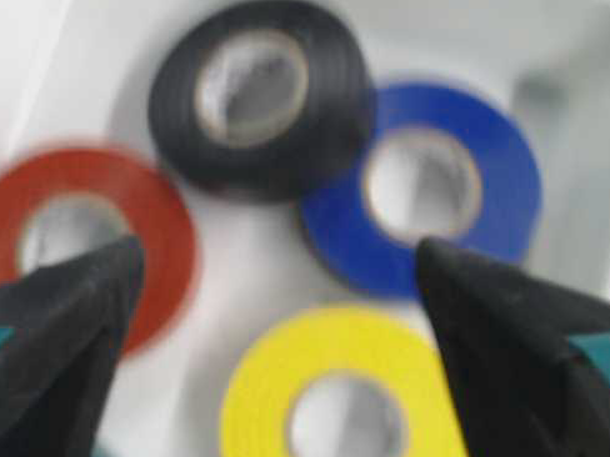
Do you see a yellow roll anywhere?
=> yes
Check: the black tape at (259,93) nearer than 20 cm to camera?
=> no
